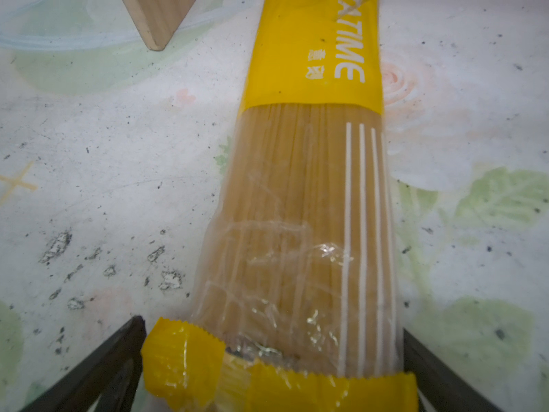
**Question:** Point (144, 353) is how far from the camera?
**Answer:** Approximately 7.2 centimetres

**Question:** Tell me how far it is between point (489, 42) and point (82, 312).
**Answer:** Approximately 29.5 centimetres

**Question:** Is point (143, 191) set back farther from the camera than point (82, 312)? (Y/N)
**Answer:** Y

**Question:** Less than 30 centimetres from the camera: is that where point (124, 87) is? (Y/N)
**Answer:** Y

